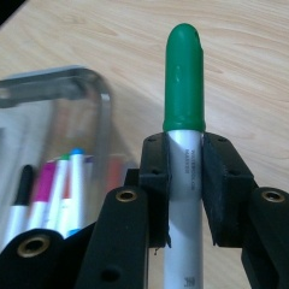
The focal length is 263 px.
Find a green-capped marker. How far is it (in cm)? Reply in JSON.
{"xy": [184, 90], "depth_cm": 10.5}
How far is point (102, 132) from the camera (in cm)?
17.5
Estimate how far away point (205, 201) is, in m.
0.10
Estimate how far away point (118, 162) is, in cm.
30.8
